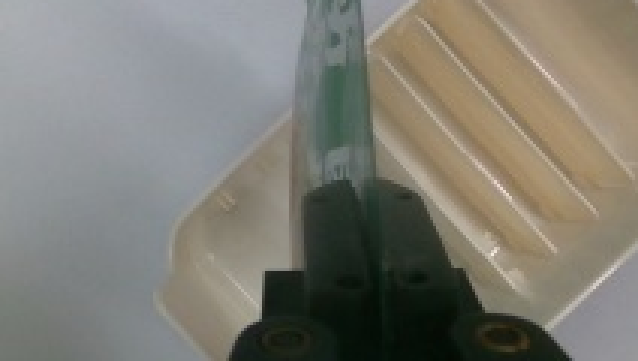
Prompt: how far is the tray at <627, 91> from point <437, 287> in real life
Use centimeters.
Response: Around 28.1 cm.

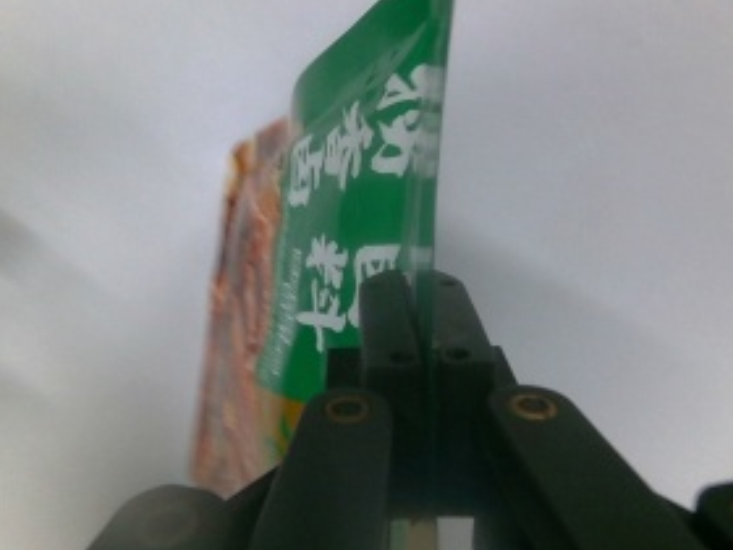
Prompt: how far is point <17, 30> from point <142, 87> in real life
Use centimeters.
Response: Around 9.0 cm.

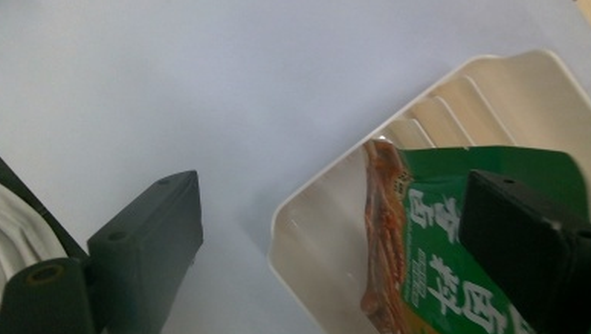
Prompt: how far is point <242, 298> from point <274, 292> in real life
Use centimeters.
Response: Around 3.2 cm.

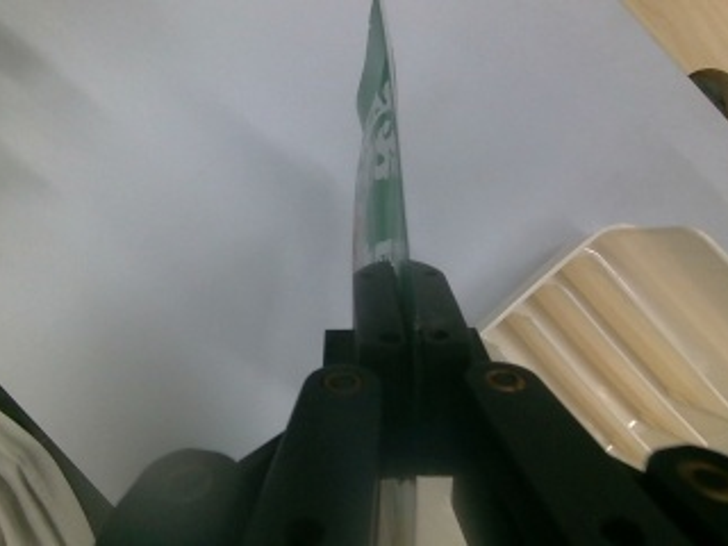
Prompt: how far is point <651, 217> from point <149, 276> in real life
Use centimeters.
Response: Around 35.1 cm.

